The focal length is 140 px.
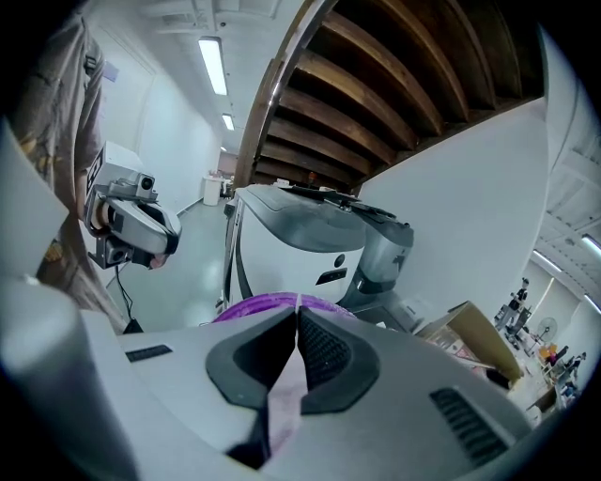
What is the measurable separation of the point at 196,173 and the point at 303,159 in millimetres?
2786

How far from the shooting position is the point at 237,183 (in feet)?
4.249

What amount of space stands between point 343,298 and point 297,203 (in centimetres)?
58.1

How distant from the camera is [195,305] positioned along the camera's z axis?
1.023 meters

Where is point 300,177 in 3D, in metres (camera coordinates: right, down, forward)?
(-0.001, -0.721, 1.621)

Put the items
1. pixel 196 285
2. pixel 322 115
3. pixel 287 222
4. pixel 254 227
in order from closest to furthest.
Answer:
1. pixel 287 222
2. pixel 254 227
3. pixel 322 115
4. pixel 196 285

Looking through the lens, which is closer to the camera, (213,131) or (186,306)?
(186,306)

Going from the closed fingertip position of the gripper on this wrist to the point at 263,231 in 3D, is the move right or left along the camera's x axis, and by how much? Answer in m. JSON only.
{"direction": "left", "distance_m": 0.100}

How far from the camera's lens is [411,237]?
34.14 inches

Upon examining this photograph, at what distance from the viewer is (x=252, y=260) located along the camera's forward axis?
0.466 meters

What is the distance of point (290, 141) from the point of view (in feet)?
3.492

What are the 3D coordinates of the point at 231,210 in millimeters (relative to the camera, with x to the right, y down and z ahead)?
(-343, -132, 662)

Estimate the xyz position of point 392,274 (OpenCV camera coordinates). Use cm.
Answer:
(70.4, 28.5, 94.5)

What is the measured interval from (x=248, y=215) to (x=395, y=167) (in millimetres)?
1483

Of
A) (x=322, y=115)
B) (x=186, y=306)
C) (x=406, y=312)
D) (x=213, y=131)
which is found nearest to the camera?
(x=406, y=312)

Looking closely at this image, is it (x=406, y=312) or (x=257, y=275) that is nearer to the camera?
(x=257, y=275)

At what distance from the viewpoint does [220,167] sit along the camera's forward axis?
3402 millimetres

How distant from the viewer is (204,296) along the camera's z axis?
113.6 cm

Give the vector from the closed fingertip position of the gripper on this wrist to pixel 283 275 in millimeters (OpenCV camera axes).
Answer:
(-43, 60, 300)

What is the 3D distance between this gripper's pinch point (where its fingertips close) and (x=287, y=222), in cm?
29.7

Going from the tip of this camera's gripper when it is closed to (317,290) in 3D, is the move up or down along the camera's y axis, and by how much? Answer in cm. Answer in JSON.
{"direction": "down", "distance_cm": 13.9}

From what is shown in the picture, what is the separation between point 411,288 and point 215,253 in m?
2.242

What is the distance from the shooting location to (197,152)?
7.717 ft

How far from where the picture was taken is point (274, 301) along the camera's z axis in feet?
0.467

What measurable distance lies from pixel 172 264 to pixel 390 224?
2.153 m

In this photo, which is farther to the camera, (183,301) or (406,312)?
(183,301)

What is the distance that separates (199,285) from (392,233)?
1.725 meters
